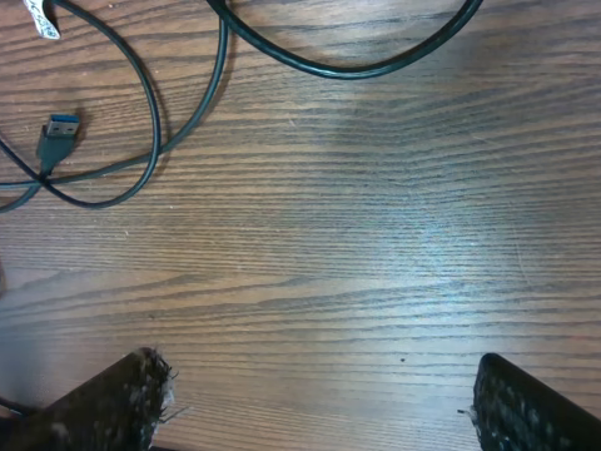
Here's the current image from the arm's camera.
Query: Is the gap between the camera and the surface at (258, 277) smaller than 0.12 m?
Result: nope
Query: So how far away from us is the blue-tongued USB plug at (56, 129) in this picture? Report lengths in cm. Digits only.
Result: 21.9
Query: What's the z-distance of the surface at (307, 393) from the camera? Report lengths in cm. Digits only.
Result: 27.7
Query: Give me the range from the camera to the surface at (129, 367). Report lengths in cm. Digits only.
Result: 8.4
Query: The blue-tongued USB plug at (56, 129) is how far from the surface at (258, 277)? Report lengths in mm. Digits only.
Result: 132
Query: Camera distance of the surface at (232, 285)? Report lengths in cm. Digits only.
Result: 24.6
